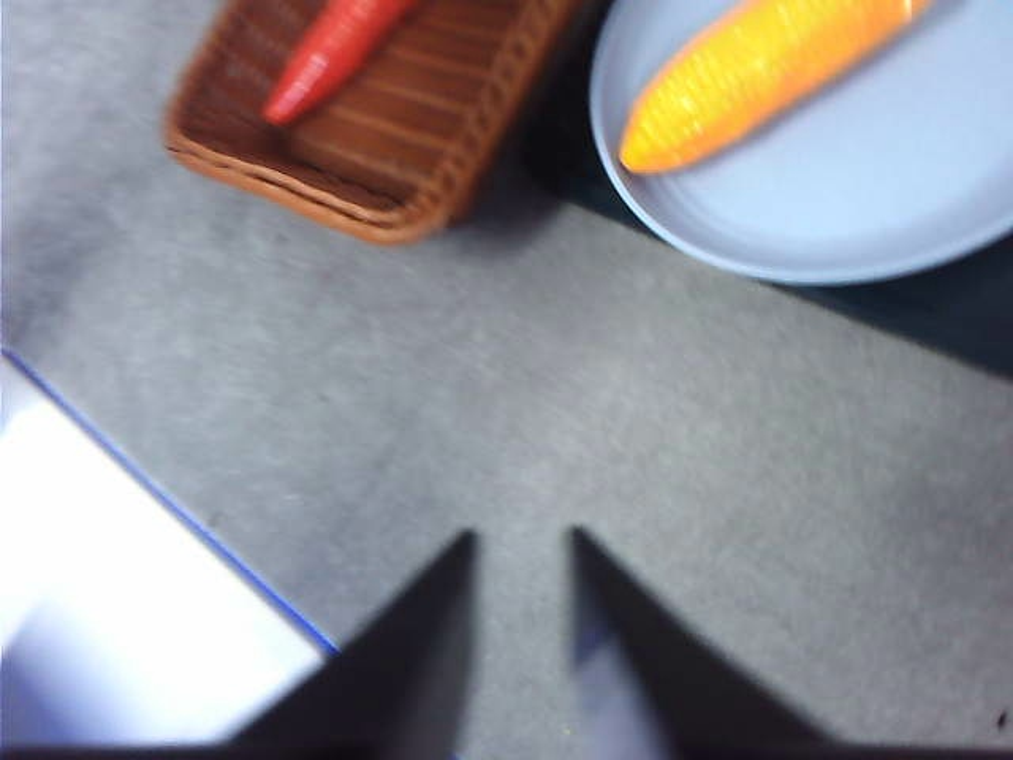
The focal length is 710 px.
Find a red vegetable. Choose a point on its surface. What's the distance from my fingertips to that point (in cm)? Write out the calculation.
Where the fingertips would meet: at (524, 549), depth ≈ 12.3 cm
Red vegetable: at (325, 65), depth ≈ 37.3 cm
Ahead = object depth - fingertip depth = 37.3 - 12.3 = 25.0 cm
Right of the fingertips ≈ -10.2 cm
Down from the fingertips ≈ -19.2 cm
Straight-line distance = √(ahead² + right² + down²) = √(25.0² + (-10.2)² + (-19.2)²) = 33.1 cm
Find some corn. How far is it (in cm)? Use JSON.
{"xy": [760, 72], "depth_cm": 27.3}
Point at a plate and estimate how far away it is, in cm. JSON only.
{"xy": [855, 190], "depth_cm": 28.3}
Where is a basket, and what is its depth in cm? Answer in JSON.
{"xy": [398, 151], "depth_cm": 36.7}
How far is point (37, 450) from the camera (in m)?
0.433
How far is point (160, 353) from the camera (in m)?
0.416
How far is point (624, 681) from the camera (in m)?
0.080
